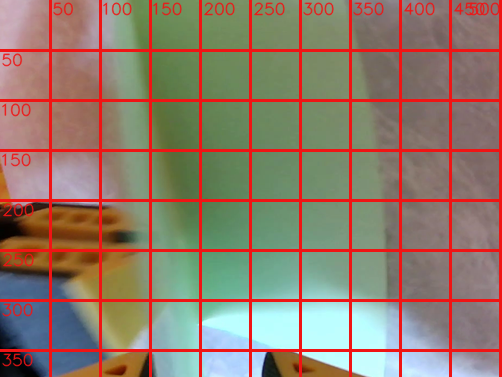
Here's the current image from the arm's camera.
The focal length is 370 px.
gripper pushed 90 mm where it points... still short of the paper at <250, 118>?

no

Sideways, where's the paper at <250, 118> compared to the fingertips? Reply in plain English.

Approximately 14 mm right.

